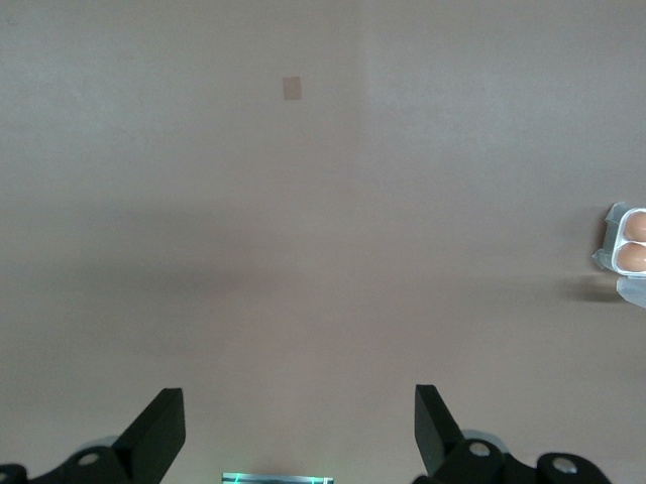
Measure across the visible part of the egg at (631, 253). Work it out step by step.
Actual span ≈ 4.0 cm
Edges: (631, 243), (631, 271)
Apparent span = 271 - 243 = 28 px
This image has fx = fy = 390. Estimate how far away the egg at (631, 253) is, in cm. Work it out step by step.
Depth = focal length * actual span / apparent span = 390 * 4.0 / 28 = 55.7 cm
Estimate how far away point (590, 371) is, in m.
0.64
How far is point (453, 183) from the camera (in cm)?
56.8
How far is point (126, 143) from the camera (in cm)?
54.9
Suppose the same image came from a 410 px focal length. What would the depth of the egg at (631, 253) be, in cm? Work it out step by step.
Depth = focal length * actual span / apparent span = 410 * 4.0 / 28 = 58.6 cm
